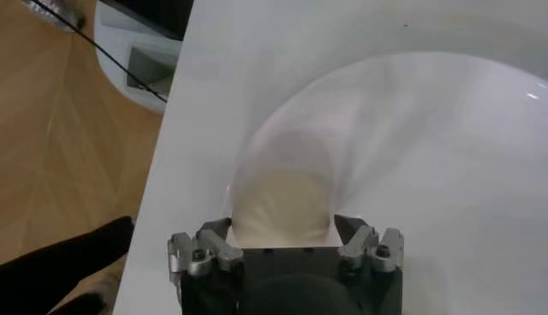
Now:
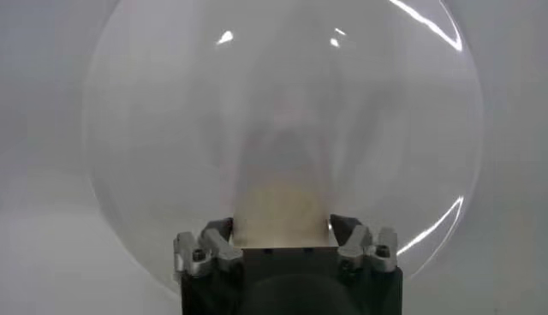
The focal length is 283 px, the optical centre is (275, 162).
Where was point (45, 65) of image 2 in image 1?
[200, 132]
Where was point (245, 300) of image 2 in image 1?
on the gripper
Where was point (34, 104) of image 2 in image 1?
[183, 164]
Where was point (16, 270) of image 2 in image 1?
[139, 296]
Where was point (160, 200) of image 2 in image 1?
hidden
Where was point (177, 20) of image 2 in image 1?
[328, 126]
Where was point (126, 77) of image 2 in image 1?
[269, 169]
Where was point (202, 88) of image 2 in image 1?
[333, 191]
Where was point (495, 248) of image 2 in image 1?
out of view
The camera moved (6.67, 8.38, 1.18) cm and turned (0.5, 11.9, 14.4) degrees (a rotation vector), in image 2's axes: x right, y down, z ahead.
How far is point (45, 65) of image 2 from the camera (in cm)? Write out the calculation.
Match in image 1: (200, 132)
Lens distortion: small
With the camera's turn undone = (200, 132) rotated by (-0.5, -11.9, -14.4) degrees = (128, 161)
Parallax in y = 161 - 65 = 96 px
Pixels from centre = 161 - 162 = -1 px
Depth = (focal length * move down - pixels from centre * move ahead) / parallax = (283 * 8.38 - (-1) * 1.18) / 96 = (2371.54 - (-1.18)) / 96 = 2372.72 / 96 = 24.7 cm
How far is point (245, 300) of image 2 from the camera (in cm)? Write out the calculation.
Match in image 1: it moves with the camera, so can't triangulate
Depth by eye: about 12.2 cm
